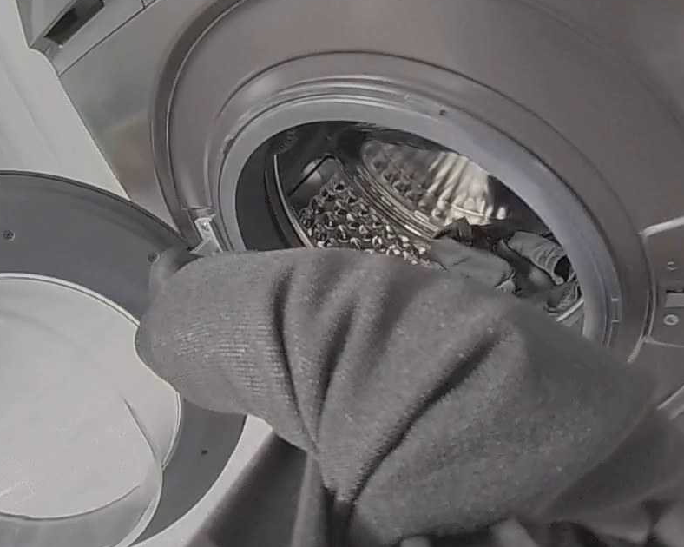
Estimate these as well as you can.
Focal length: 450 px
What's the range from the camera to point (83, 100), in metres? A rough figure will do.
0.39 m

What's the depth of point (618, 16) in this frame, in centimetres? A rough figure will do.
14 cm

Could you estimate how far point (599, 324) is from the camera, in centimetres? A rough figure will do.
26 cm

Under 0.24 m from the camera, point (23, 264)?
no

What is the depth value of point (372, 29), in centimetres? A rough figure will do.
20 cm

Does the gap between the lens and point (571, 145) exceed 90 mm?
yes

